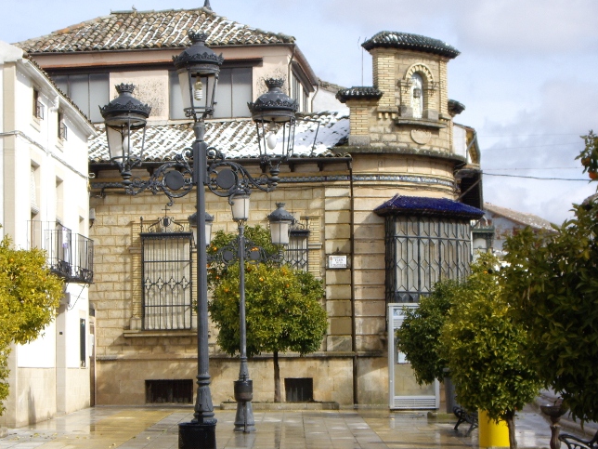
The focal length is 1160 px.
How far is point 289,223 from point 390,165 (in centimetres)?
834

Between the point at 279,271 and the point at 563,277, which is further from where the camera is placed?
the point at 279,271

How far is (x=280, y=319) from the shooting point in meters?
27.3

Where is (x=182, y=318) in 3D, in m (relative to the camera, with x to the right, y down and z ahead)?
(-3.06, 2.46, 30.48)

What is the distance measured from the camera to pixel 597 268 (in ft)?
30.2

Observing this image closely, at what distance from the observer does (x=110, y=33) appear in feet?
114

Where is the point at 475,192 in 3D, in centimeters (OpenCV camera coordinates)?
(575, -103, 3798)

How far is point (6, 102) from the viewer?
2221cm

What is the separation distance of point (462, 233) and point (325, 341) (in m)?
4.55

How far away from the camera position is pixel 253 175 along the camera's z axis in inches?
1228

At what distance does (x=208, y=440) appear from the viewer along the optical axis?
10.8 metres

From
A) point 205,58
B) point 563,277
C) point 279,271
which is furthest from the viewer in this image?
point 279,271

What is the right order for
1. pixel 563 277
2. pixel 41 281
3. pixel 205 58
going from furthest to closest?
pixel 41 281 > pixel 205 58 > pixel 563 277

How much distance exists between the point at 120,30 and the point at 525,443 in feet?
69.2

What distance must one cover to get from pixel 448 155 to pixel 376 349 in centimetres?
543

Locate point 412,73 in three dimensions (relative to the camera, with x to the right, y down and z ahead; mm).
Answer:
(2988, -3953, 30690)

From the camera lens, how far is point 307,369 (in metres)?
29.9

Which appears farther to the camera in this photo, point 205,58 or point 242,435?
point 242,435

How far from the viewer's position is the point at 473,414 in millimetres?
19980

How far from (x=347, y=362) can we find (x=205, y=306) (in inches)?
723

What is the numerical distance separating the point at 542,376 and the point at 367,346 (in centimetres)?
2054

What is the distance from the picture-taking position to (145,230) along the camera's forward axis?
30770 mm

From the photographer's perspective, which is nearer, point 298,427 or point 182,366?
point 298,427
